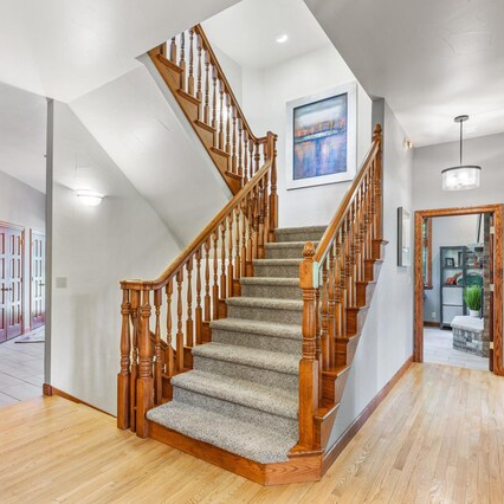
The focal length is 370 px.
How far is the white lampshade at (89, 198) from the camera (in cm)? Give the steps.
Edges: (76, 193), (103, 199)
Actual size ≈ 28.4 cm
Size in the image = sqrt((103 - 76)^2 + (199 - 193)^2) = 28 px
Depth = focal length * actual size / size in the image = 370 * 28.4 / 28 = 375.3 cm
